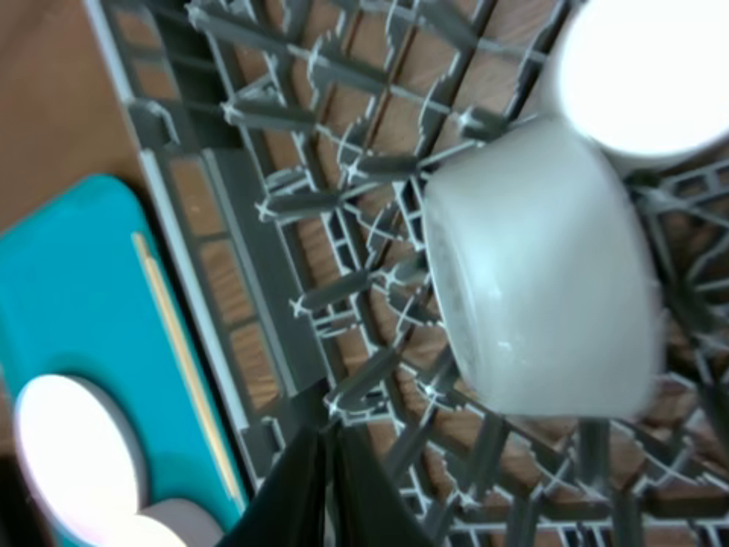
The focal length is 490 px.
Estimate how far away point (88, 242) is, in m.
0.457
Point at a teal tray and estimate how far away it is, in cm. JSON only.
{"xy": [69, 309], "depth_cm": 49.0}
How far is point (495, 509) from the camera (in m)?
0.301
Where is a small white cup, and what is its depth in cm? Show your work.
Location: (535, 242)
Opposite edges: (503, 139), (583, 416)
Size in the image = sqrt((583 - 503)^2 + (416 - 139)^2) = 288 px
Real size ≈ 9.6 cm
Distance = focal length * real size / size in the image = 490 * 9.6 / 288 = 16.3 cm
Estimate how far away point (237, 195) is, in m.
0.312
